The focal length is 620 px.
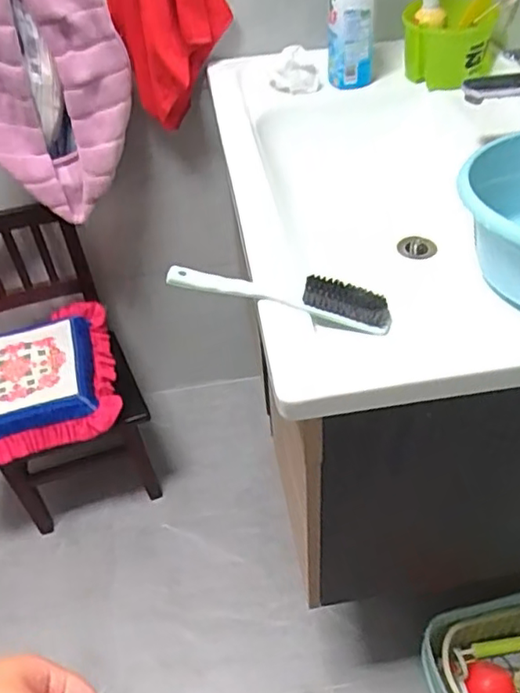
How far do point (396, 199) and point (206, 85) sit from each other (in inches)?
15.87

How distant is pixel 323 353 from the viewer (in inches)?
38.59

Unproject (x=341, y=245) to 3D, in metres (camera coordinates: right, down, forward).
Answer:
(0.127, -0.156, 0.967)

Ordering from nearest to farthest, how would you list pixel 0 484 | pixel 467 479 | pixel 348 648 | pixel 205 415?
1. pixel 467 479
2. pixel 348 648
3. pixel 0 484
4. pixel 205 415

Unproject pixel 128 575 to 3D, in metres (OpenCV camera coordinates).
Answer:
(-0.282, 0.490, 1.313)

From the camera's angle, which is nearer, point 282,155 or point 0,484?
point 282,155

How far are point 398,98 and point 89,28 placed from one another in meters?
0.515

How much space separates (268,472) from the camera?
4.644 ft

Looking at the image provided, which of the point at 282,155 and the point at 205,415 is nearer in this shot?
the point at 282,155

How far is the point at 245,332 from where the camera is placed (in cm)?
149.6

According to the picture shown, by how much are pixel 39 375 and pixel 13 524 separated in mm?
404

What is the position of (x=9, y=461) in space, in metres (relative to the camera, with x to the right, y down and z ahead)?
(-0.464, 0.213, 1.147)

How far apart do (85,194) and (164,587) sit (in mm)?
802

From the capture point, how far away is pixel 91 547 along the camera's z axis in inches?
53.44

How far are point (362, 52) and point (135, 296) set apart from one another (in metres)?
0.662

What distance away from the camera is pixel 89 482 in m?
1.318

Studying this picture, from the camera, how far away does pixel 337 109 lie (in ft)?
3.428

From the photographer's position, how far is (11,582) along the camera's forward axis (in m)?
1.306

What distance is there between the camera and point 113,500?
1.418 metres

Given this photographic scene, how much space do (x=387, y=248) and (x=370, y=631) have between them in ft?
2.345

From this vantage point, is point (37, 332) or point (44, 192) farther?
point (37, 332)

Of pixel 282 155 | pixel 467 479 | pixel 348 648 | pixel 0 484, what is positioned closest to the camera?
pixel 467 479

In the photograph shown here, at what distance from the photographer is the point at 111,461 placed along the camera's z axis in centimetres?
129.2
